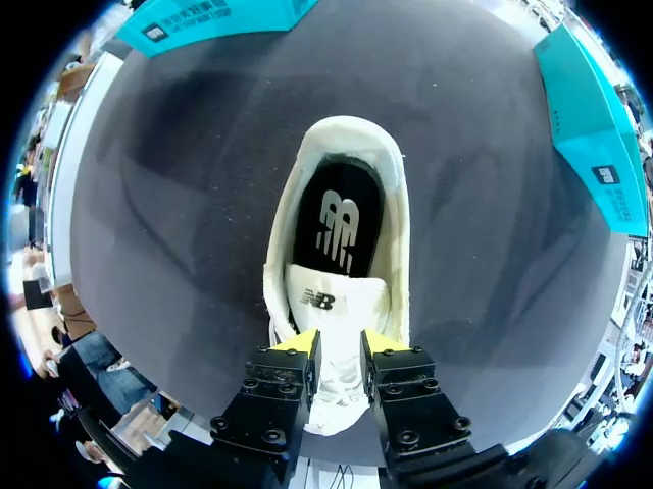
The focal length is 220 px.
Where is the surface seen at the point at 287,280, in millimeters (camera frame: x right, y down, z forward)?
(-33, 18, 126)

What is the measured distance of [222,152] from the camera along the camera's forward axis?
0.617 feet

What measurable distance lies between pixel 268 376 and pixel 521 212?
291mm

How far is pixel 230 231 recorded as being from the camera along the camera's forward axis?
7.84 inches

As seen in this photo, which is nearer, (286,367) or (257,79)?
(286,367)

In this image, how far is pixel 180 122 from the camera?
0.182 metres

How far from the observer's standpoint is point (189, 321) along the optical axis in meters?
0.215

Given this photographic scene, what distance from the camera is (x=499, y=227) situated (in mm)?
193

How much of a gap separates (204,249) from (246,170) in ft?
0.317

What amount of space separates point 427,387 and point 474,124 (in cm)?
25.6

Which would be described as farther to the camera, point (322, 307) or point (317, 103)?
point (317, 103)

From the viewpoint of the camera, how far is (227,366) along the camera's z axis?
0.222m

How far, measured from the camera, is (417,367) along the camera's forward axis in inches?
2.86

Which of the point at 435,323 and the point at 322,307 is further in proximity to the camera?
the point at 435,323

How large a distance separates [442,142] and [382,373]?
213mm

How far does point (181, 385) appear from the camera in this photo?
23.5 cm

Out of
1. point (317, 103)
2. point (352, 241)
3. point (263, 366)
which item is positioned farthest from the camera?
point (317, 103)

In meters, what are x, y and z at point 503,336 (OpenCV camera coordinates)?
(0.219, 0.116, 0.211)

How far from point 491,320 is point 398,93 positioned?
0.931ft

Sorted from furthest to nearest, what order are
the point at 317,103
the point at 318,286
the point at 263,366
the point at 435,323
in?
the point at 435,323
the point at 317,103
the point at 318,286
the point at 263,366

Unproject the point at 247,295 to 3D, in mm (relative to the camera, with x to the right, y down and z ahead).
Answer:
(-99, 48, 208)

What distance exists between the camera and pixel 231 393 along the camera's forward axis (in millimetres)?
229

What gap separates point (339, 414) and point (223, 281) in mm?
176
